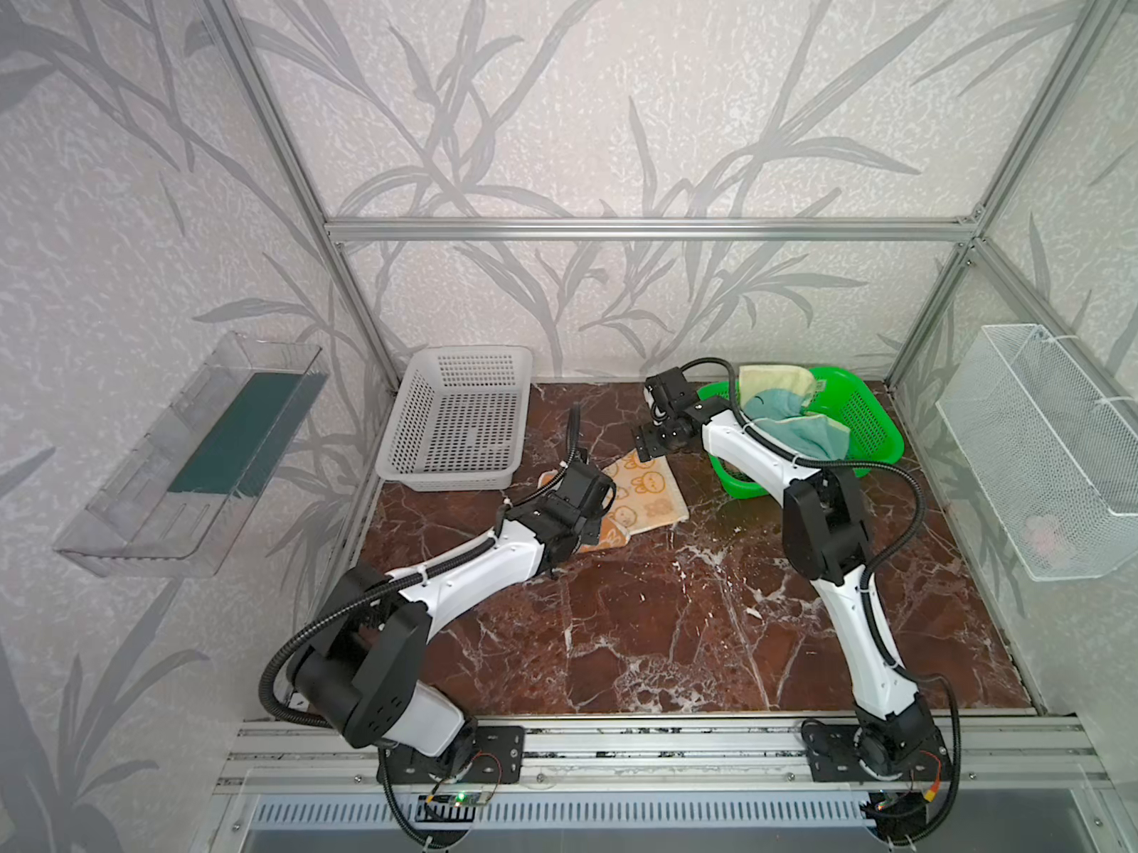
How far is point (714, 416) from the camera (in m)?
0.763
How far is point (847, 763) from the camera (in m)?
0.741
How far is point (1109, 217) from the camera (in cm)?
73.6
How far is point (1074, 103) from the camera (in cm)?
78.5
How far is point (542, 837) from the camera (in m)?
0.697
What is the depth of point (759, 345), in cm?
122.2
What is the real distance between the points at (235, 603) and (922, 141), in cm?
131.1
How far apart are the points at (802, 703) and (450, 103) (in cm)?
108.6
